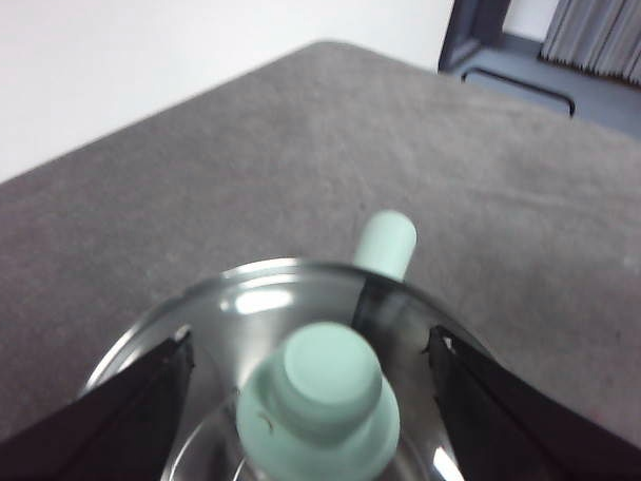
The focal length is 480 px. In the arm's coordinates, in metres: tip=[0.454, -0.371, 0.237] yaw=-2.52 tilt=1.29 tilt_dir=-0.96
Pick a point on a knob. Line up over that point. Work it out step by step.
Knob: pixel (319, 398)
Going straight down, the gripper lands at: (314, 380)
Error right in the image: about 0.001 m
Error up in the image: about -0.003 m
Image right, in the arm's axes = (cos(yaw), sin(yaw)) = (cos(-2.52), sin(-2.52)) = (-0.813, -0.582)
Image up, in the arm's axes = (-sin(yaw), cos(yaw)) = (0.582, -0.813)
Move = error right * image right + error up * image up = 0.001 * (-0.813, -0.582) + (-0.003) * (0.582, -0.813) = (-0.003, 0.002) m
Target = tip + move = (0.454, -0.371) + (-0.003, 0.002) = (0.451, -0.369) m
Length of the move = sqrt((-0.003)^2 + 0.002^2) = 0.004 m
Lined up before the move (within 0.02 m)? 0.004 < 0.02, so yes
